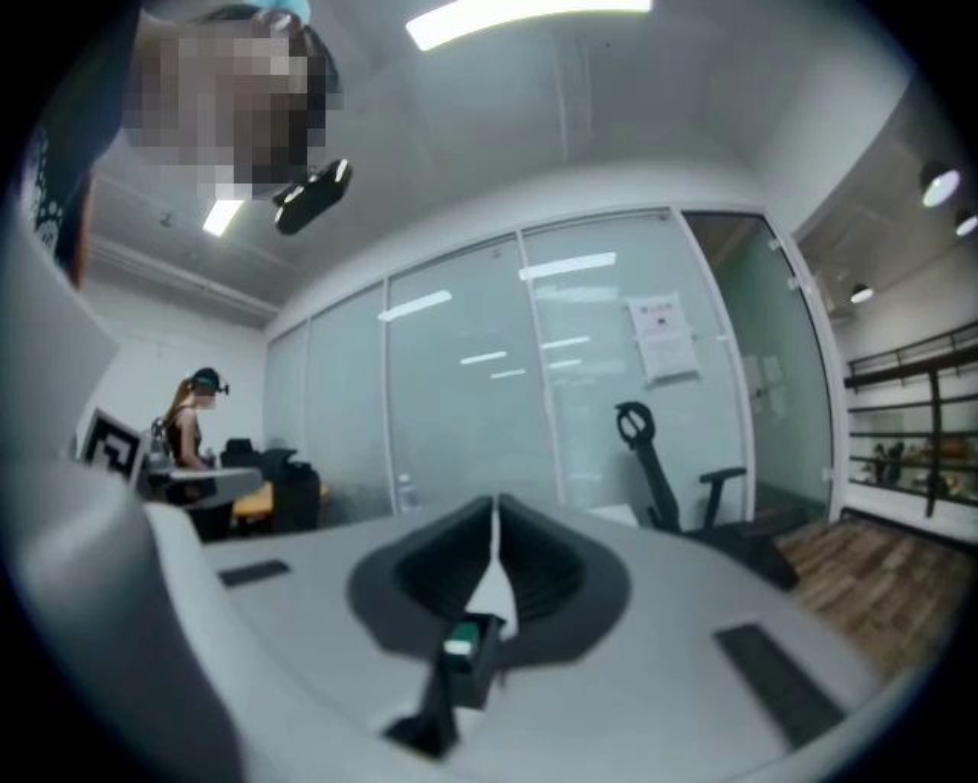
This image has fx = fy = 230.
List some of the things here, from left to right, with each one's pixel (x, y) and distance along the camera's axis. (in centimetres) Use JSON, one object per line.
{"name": "clear plastic bottle", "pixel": [405, 493], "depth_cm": 76.2}
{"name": "ceiling light", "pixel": [427, 302], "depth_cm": 153.3}
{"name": "ceiling light", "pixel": [544, 269], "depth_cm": 131.4}
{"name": "white paper notice", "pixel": [651, 315], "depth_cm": 109.8}
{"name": "white paper notice", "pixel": [663, 357], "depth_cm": 105.8}

